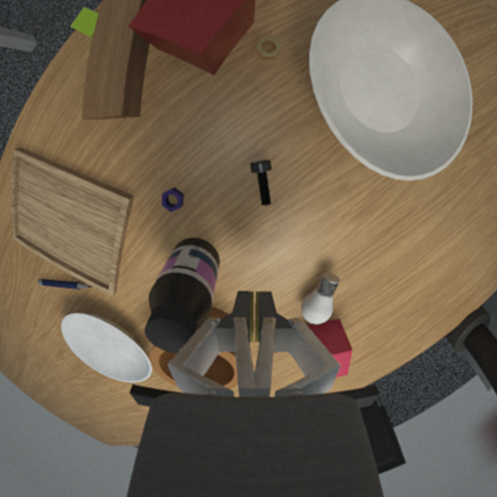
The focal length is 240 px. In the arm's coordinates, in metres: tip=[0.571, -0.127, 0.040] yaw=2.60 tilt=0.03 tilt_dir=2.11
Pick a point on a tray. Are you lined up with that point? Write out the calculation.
Tray: at (69, 219)
Going straight down, the gripper lands at: (253, 262)
Gap right in the picture ≈ -0.178 m
Gap up in the picture ≈ 0.046 m
Picture right, in the arm's axes = (cos(yaw), sin(yaw)) = (cos(2.60), sin(2.60)) = (-0.857, 0.516)
Picture up, in the arm's axes = (-sin(yaw), cos(yaw)) = (-0.516, -0.857)
Move = gap right * picture right + gap up * picture up = -0.178 * (-0.857, 0.516) + 0.046 * (-0.516, -0.857) = (0.129, -0.131) m
Goal = tip + move = (0.571, -0.127) + (0.129, -0.131) = (0.700, -0.258) m
Length of the move = sqrt(0.129^2 + (-0.131)^2) = 0.184 m
Lined up (within 0.02 m)? 0.184 >= 0.02, so no
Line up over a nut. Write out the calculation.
Nut: at (169, 203)
Going straight down, the gripper lands at: (253, 262)
Gap right in the picture ≈ -0.067 m
Gap up in the picture ≈ 0.055 m
Picture right, in the arm's axes = (cos(yaw), sin(yaw)) = (cos(2.60), sin(2.60)) = (-0.857, 0.516)
Picture up, in the arm's axes = (-sin(yaw), cos(yaw)) = (-0.516, -0.857)
Move = gap right * picture right + gap up * picture up = -0.067 * (-0.857, 0.516) + 0.055 * (-0.516, -0.857) = (0.029, -0.082) m
Goal = tip + move = (0.571, -0.127) + (0.029, -0.082) = (0.600, -0.209) m
Length of the move = sqrt(0.029^2 + (-0.082)^2) = 0.087 m
Lined up before the move (within 0.02 m)? 0.087 >= 0.02, so no
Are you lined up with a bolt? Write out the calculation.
Bolt: at (262, 179)
Going straight down, the gripper lands at: (253, 262)
Gap right in the picture ≈ 0.006 m
Gap up in the picture ≈ 0.075 m
Picture right, in the arm's axes = (cos(yaw), sin(yaw)) = (cos(2.60), sin(2.60)) = (-0.857, 0.516)
Picture up, in the arm's axes = (-sin(yaw), cos(yaw)) = (-0.516, -0.857)
Move = gap right * picture right + gap up * picture up = 0.006 * (-0.857, 0.516) + 0.075 * (-0.516, -0.857) = (-0.044, -0.061) m
Goal = tip + move = (0.571, -0.127) + (-0.044, -0.061) = (0.527, -0.188) m
Length of the move = sqrt((-0.044)^2 + (-0.061)^2) = 0.075 m
Lined up (within 0.02 m)? 0.075 >= 0.02, so no
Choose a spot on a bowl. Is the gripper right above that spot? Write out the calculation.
Bowl: at (391, 84)
Going straight down, the gripper lands at: (253, 262)
Gap right in the picture ≈ 0.108 m
Gap up in the picture ≈ 0.160 m
Picture right, in the arm's axes = (cos(yaw), sin(yaw)) = (cos(2.60), sin(2.60)) = (-0.857, 0.516)
Picture up, in the arm's axes = (-sin(yaw), cos(yaw)) = (-0.516, -0.857)
Move = gap right * picture right + gap up * picture up = 0.108 * (-0.857, 0.516) + 0.160 * (-0.516, -0.857) = (-0.175, -0.081) m
Goal = tip + move = (0.571, -0.127) + (-0.175, -0.081) = (0.396, -0.208) m
Length of the move = sqrt((-0.175)^2 + (-0.081)^2) = 0.193 m
Lined up (within 0.02 m)? 0.193 >= 0.02, so no
